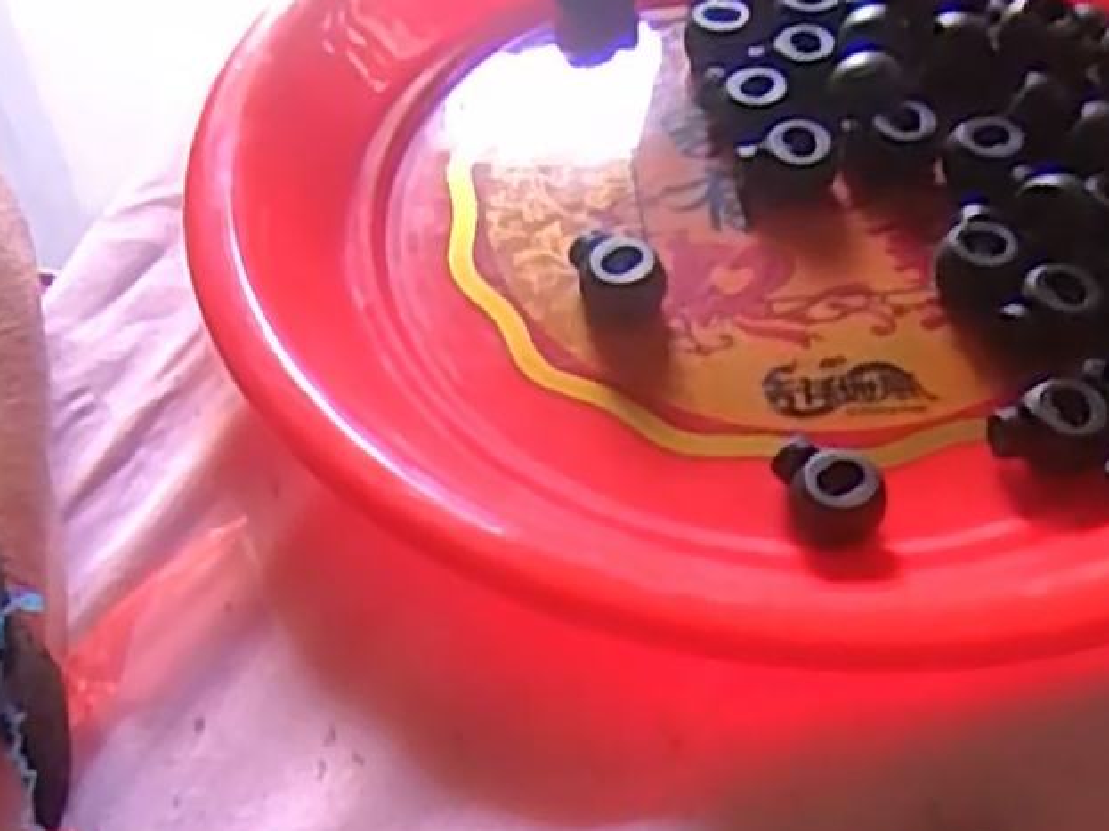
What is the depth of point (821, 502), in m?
0.244
